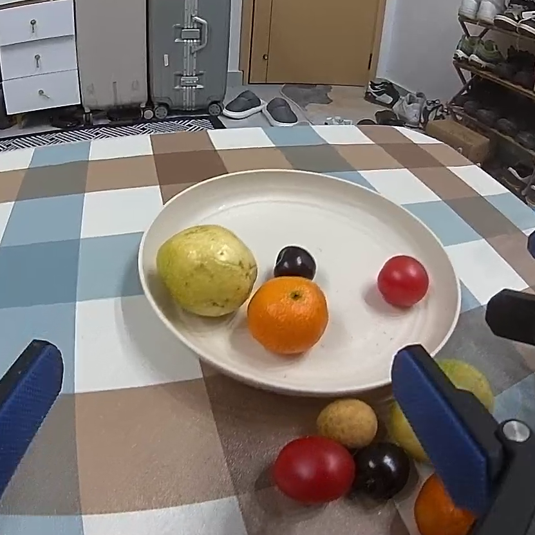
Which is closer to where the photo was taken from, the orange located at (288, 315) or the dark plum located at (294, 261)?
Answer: I'd say the orange.
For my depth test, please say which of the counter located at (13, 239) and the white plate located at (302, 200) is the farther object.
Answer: I think the white plate.
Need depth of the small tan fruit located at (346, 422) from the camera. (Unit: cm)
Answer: About 14.7cm.
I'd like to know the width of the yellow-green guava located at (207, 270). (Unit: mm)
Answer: Just about 47mm.
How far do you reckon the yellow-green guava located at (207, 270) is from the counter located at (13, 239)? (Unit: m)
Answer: Roughly 0.173m in a straight line.
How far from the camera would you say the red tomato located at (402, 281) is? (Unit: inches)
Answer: It's about 8.5in away.
